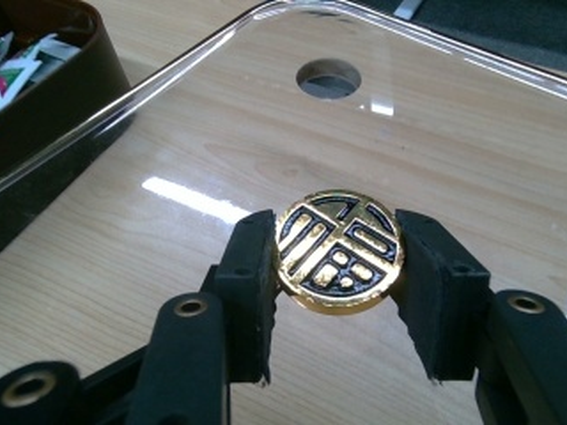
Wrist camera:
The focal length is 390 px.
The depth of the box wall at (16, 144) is 8.1 inches.
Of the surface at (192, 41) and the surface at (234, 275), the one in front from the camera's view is the surface at (234, 275).
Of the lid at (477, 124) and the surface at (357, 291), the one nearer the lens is the surface at (357, 291).
